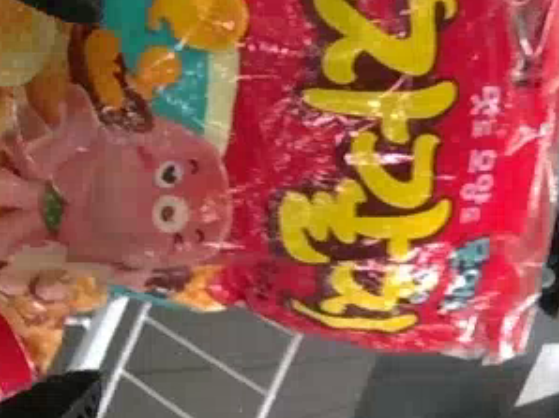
Point (242, 94) or point (385, 308), farther from camera? Format: JSON
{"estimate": "point (385, 308)"}

Point (241, 90) or point (355, 358), farther from camera? Format: JSON
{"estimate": "point (355, 358)"}

what is distance between point (385, 308) and point (241, 90)
(in millimetres) A rough figure will do. Format: JSON
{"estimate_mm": 86}

Could you check if point (23, 83) is closer to the camera than 140mm? Format: JSON
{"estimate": false}

Find the distance between point (526, 149) and the camera. (in millimetres) A rough figure will do. Format: JSON
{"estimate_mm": 228}

Let me know the depth of point (507, 135). (in millimetres) A rough figure will do. Format: JSON
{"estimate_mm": 222}

